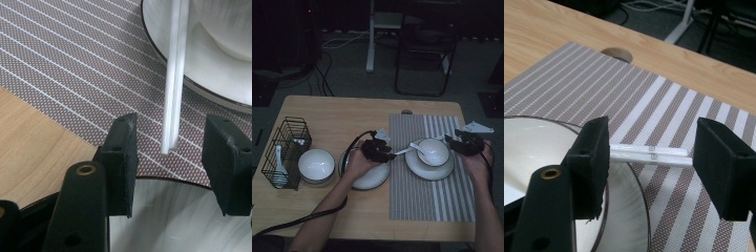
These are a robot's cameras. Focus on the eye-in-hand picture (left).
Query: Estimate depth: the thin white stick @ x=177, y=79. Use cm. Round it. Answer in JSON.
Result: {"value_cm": 11}
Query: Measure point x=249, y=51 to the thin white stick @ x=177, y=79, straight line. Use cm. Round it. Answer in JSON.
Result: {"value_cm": 7}
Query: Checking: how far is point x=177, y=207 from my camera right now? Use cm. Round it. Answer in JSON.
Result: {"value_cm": 10}
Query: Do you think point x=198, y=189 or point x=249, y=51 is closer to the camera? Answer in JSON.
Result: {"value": "point x=198, y=189"}
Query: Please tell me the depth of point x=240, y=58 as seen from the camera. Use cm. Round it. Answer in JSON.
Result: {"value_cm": 17}
